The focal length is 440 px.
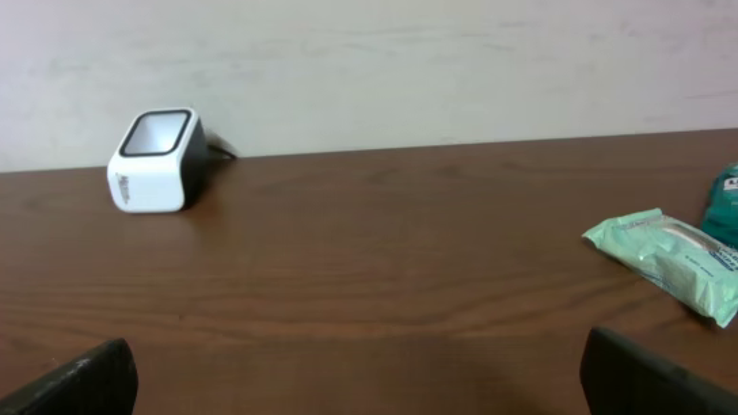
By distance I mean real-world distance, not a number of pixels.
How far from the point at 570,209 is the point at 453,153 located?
6.98 inches

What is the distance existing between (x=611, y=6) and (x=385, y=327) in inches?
18.64

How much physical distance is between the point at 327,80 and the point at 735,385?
490mm

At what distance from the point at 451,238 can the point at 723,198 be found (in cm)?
24.8

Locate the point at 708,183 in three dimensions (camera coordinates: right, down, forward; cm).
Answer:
(36.7, -2.6, 49.0)

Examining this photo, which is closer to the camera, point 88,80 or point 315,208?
point 315,208

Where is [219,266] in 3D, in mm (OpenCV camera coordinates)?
(-141, 56, 407)

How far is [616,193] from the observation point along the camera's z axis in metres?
0.481

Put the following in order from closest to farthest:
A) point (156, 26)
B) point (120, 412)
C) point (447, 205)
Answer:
point (120, 412) → point (447, 205) → point (156, 26)

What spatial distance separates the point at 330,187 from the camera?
1.739ft

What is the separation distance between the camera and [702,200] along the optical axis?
46.1 cm

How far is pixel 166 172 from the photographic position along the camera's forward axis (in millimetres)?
467

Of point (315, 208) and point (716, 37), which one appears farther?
point (716, 37)

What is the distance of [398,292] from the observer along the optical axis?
365mm

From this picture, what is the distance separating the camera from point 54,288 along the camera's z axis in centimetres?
39.2

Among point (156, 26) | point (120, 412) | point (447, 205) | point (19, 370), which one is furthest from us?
point (156, 26)

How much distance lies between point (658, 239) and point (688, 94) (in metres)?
0.346

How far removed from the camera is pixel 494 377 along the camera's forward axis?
28.9cm

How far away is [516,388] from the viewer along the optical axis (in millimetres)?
281

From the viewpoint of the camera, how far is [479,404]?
272 millimetres

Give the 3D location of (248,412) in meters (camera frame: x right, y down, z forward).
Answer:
(-0.076, 0.130, 0.273)

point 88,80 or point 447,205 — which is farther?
point 88,80

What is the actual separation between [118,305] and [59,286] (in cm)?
7.9
